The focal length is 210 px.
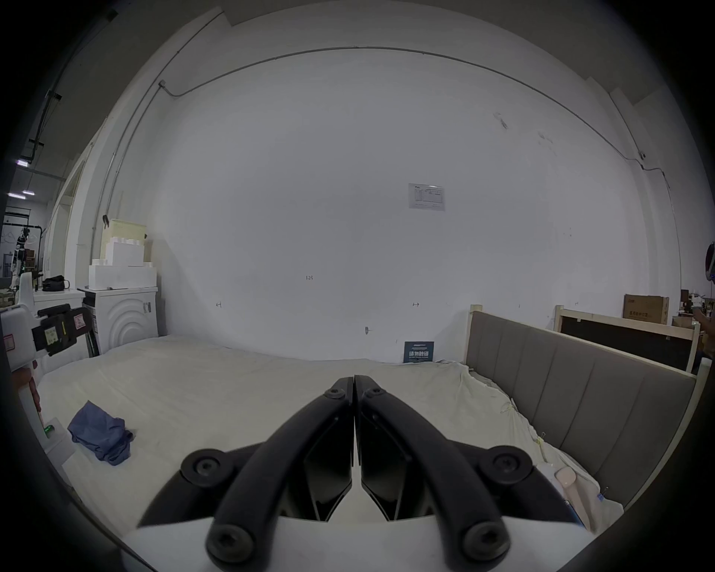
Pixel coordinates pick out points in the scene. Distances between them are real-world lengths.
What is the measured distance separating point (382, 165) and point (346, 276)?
70.6 cm

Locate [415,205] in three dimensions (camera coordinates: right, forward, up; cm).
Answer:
(33.0, 114.2, 46.8)

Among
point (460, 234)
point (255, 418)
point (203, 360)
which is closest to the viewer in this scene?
point (255, 418)

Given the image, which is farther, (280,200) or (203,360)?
(280,200)

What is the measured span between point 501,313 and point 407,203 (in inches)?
35.17

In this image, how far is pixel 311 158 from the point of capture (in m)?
1.161

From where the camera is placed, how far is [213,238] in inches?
47.37

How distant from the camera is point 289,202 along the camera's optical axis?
117.4 cm

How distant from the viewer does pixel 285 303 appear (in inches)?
46.70

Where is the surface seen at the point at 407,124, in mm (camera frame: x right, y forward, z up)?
(329, 1122, 1080)

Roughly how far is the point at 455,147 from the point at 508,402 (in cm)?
145.0

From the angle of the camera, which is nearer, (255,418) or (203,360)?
(255,418)

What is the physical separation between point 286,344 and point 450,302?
994mm

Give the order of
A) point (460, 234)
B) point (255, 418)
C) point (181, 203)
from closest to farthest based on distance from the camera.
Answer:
point (255, 418) → point (460, 234) → point (181, 203)

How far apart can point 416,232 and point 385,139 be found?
0.649 m

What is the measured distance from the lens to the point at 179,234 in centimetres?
121.7

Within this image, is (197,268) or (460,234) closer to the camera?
(460,234)

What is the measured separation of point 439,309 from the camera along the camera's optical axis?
3.767ft

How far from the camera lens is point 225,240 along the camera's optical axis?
1.199 m

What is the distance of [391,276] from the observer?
45.57 inches

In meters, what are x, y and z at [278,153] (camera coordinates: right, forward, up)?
(-0.528, 1.169, 0.883)

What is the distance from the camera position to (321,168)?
115.9cm

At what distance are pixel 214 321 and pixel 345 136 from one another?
4.909 ft
